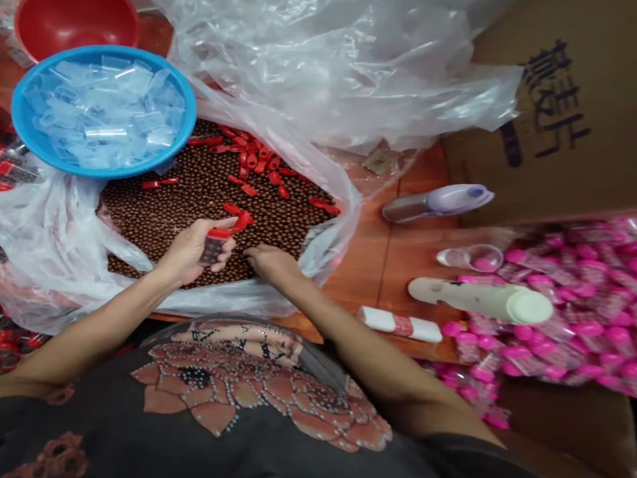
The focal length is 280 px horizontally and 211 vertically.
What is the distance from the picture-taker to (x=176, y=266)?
0.922 feet

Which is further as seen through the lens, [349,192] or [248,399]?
[349,192]

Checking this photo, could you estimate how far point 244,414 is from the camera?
171 mm

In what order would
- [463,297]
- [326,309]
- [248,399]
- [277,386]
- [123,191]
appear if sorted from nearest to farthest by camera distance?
1. [248,399]
2. [277,386]
3. [326,309]
4. [123,191]
5. [463,297]

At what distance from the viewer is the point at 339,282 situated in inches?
25.95

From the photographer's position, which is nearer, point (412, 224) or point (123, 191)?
point (123, 191)

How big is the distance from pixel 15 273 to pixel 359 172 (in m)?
0.793

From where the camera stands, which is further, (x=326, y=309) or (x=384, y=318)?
(x=384, y=318)

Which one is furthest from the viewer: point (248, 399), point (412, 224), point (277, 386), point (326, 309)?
point (412, 224)

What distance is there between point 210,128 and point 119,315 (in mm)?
530

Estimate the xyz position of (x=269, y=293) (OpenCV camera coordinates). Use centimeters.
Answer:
(-8.6, 13.5, 54.2)

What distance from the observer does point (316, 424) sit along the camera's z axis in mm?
185

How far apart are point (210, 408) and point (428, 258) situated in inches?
26.47

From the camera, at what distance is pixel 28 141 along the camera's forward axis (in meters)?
0.324

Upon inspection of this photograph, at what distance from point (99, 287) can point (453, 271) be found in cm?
73.4

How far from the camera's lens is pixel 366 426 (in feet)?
0.661

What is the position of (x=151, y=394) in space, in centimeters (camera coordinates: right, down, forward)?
(-9.7, 13.2, 15.3)

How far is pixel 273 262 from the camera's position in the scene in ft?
1.585

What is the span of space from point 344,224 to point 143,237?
392 millimetres

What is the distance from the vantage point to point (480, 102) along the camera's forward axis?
481 millimetres

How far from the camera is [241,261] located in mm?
550

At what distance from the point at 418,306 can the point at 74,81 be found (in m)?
0.894

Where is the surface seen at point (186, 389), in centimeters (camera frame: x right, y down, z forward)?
(-7.9, 13.1, 16.7)
